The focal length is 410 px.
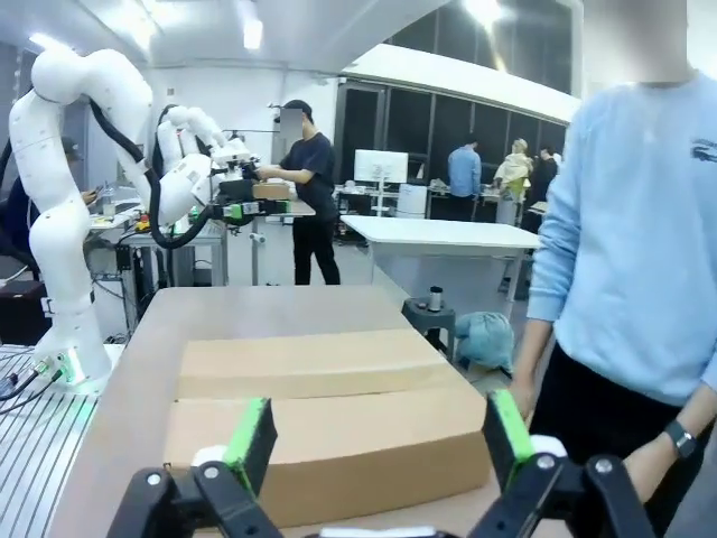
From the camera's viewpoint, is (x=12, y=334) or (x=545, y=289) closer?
(x=545, y=289)

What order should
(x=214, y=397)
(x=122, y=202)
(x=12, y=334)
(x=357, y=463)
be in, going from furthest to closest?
1. (x=122, y=202)
2. (x=12, y=334)
3. (x=214, y=397)
4. (x=357, y=463)

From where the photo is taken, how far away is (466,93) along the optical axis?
5.65 metres

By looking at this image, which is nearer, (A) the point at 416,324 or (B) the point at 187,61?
(A) the point at 416,324

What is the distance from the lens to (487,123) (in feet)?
19.51

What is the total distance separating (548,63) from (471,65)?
1417mm

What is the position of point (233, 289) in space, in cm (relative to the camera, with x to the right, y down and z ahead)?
(-32.6, 2.5, 101.9)

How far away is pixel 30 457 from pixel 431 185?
19.820ft

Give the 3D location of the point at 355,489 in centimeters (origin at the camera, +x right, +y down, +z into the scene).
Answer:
(-0.3, 20.0, 35.2)

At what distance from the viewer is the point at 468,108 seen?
5839 mm

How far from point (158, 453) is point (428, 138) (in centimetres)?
612.2

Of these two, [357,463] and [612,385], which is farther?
[612,385]

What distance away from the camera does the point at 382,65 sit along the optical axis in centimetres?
526.0

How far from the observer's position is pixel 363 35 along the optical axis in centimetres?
367.9

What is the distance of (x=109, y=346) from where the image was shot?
880 mm

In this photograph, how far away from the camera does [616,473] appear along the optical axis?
83mm

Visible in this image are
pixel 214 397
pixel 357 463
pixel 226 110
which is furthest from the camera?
pixel 226 110

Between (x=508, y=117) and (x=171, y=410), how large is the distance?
6.81 m

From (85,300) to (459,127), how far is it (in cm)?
614.2

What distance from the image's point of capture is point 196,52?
13.620ft

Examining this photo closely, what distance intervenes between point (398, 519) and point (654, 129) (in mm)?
586

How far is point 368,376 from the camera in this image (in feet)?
1.56

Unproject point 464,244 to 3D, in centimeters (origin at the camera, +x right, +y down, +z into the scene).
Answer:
(48.0, -16.0, 179.1)
